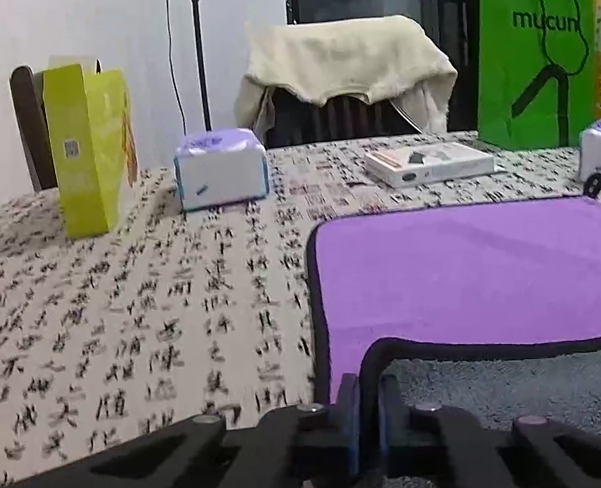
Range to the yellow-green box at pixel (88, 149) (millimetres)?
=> 452
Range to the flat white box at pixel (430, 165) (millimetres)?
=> 511
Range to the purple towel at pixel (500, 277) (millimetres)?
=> 298
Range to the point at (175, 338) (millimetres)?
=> 284
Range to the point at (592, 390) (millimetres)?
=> 157
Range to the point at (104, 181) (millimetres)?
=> 480
